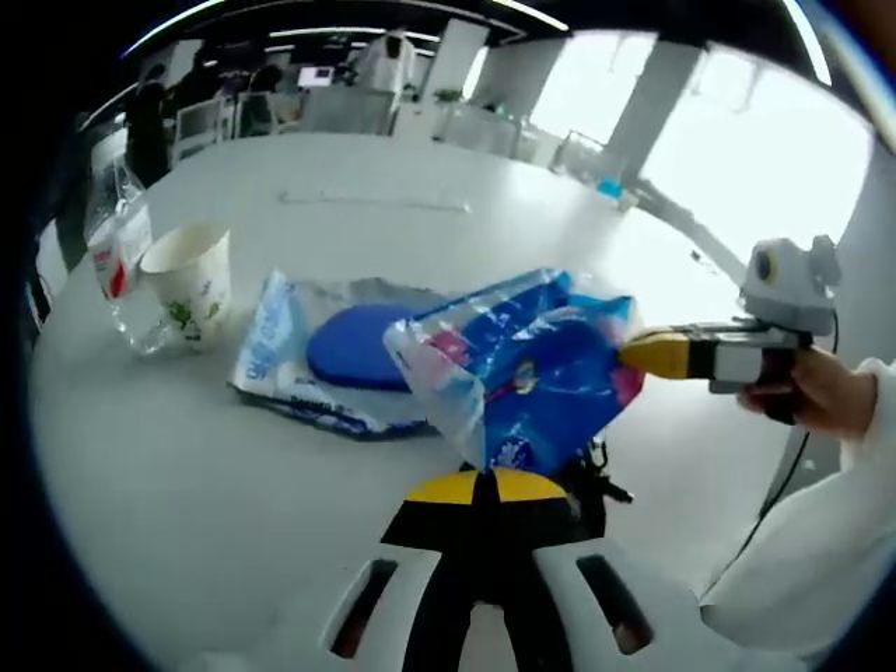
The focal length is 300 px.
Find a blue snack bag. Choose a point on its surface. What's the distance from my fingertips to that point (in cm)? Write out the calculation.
Where the fingertips would meet: at (470, 458), depth ≈ 12.4 cm
Blue snack bag: at (511, 367), depth ≈ 13.5 cm
Ahead = object depth − fingertip depth = 13.5 − 12.4 = 1.1 cm
Right of the fingertips ≈ 1.9 cm
Down from the fingertips ≈ -4.0 cm
Distance = √(ahead² + right² + down²) = √(1.1² + 1.9² + (-4.0)²) = 4.6 cm
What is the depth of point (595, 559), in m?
0.053
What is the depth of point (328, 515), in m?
0.127
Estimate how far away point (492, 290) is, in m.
0.155
